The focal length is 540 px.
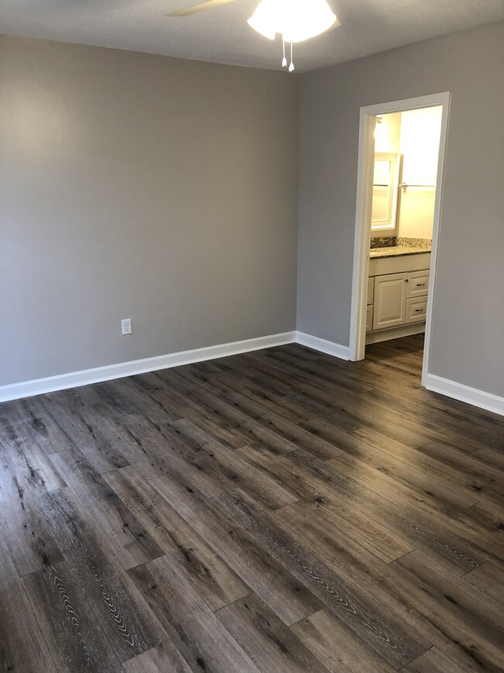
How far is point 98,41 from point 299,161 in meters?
2.01

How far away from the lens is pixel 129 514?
2.54 m

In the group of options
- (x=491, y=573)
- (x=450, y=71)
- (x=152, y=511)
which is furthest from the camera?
(x=450, y=71)

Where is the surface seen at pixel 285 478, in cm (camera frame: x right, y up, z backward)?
(18, -75, -285)

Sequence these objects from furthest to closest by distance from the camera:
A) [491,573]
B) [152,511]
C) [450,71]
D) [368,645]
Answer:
[450,71]
[152,511]
[491,573]
[368,645]

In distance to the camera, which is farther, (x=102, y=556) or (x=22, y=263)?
(x=22, y=263)

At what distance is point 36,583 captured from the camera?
210 cm

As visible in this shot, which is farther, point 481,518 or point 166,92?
point 166,92

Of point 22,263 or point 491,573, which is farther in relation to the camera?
point 22,263

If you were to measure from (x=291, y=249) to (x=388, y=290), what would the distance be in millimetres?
987

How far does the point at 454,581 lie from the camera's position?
2.10m

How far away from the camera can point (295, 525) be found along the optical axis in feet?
8.04

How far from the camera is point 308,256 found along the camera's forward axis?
5012 millimetres

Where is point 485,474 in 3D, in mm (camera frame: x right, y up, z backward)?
(1245, -735, -2875)

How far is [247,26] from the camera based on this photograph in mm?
3197

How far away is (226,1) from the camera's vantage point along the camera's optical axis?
2.19m

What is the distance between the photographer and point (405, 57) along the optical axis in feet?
12.4

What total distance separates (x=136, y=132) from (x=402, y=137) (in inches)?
114

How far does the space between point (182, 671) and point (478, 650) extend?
0.97 m

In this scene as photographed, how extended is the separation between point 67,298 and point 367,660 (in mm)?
3117

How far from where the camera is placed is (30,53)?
3.51 m

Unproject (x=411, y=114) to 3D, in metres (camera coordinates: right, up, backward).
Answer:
(1.60, 2.23, -5.43)

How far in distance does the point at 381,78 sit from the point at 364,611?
3.60 metres
